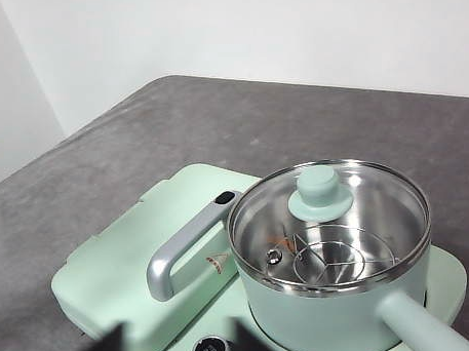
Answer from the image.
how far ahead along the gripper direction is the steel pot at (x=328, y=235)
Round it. 24 centimeters.
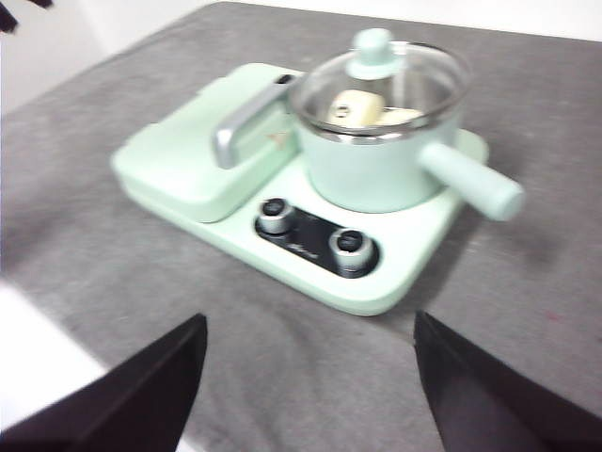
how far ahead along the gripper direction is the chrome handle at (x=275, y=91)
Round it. 36 centimeters.
